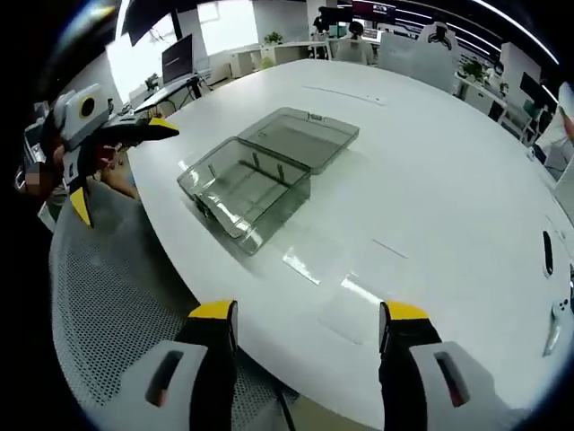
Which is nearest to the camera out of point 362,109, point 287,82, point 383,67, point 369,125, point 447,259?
point 447,259

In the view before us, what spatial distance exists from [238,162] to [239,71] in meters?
4.694

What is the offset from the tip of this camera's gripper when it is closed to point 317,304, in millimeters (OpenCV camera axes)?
(4, 29, 44)

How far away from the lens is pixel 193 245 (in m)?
0.219

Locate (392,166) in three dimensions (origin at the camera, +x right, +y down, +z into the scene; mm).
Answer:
(144, -84, 272)

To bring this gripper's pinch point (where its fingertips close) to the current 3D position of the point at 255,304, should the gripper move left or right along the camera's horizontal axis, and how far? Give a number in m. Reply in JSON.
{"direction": "left", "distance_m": 0.060}

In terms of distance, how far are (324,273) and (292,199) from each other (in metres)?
0.087

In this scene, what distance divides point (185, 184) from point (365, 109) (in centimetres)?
43.1

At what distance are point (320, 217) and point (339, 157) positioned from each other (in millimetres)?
121

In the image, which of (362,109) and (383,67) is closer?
(362,109)

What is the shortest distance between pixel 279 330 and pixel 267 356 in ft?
0.097

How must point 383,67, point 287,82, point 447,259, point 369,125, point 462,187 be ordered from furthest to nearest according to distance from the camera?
point 383,67, point 287,82, point 369,125, point 462,187, point 447,259

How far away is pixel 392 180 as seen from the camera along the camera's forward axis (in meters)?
0.254

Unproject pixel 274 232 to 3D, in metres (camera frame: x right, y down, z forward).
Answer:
(-0.032, 0.016, 0.218)

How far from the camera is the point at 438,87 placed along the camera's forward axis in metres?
0.693

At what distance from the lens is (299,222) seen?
8.94 inches

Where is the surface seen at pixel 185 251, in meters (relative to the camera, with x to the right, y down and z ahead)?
(-0.156, 0.044, 0.215)

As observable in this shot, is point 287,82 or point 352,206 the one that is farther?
point 287,82

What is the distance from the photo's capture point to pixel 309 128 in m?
0.298

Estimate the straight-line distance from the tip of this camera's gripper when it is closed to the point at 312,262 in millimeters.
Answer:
70

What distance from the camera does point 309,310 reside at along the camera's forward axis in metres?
0.169

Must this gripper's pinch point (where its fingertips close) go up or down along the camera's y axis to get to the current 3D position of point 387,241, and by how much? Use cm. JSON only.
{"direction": "up", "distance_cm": 2.9}

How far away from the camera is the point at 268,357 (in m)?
0.143

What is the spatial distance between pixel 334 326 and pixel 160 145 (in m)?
0.603

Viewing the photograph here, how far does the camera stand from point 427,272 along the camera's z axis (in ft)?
0.571

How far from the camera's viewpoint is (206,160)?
0.256 m
